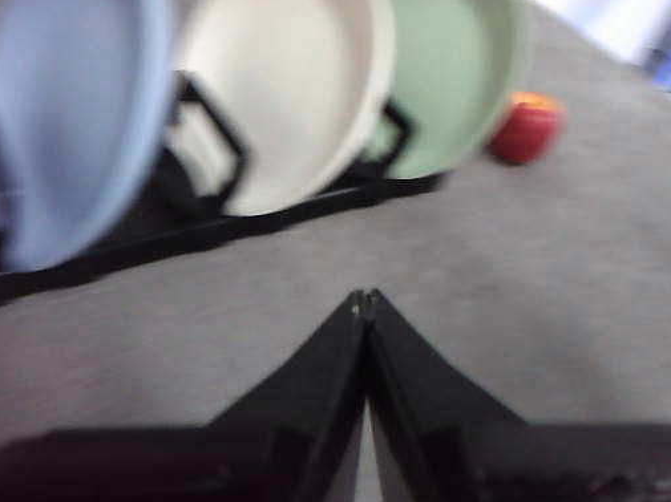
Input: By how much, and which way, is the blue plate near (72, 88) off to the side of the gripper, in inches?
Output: left 7.2 inches
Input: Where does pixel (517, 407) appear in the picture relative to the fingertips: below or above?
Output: below
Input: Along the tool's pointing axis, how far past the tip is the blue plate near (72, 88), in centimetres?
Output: 27.1 centimetres
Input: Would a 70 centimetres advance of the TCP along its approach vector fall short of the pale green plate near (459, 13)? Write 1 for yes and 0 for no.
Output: 0
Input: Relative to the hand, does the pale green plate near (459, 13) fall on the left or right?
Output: right
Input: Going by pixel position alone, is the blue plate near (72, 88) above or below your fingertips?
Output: above
